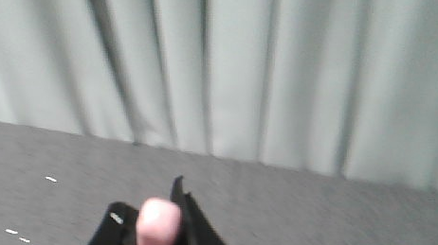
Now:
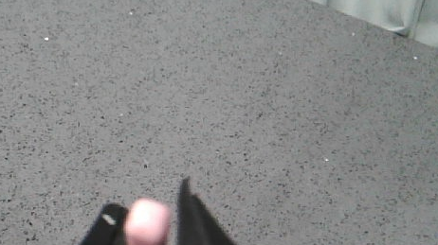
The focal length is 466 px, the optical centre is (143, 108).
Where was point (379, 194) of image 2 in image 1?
out of view
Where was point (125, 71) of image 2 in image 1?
out of view
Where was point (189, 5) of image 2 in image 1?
out of view
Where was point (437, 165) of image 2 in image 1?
hidden
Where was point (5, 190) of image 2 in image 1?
out of view
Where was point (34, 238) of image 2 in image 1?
out of view
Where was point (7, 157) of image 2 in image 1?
out of view
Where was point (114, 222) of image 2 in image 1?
on the gripper
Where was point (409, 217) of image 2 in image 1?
out of view
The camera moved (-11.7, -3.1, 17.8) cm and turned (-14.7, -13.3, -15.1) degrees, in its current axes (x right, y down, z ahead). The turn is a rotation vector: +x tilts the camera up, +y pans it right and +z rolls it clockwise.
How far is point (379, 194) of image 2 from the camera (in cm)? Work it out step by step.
In image 1: out of view, so can't triangulate
Estimated depth ≈ 36.8 cm
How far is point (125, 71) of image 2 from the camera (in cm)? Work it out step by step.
In image 1: out of view, so can't triangulate
Estimated depth ≈ 45.4 cm
